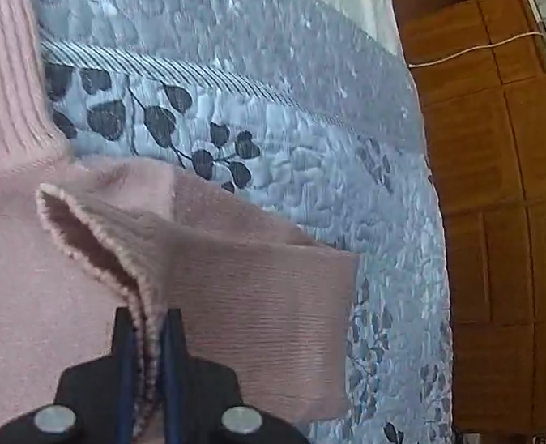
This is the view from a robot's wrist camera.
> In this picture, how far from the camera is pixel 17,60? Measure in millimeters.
Around 236mm.
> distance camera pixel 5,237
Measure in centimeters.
Around 22.6cm.
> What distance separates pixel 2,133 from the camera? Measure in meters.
Around 0.225m.
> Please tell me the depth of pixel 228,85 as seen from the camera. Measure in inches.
Around 14.7in.
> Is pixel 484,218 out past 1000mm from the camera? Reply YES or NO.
YES.
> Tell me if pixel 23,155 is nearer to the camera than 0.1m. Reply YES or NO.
NO.
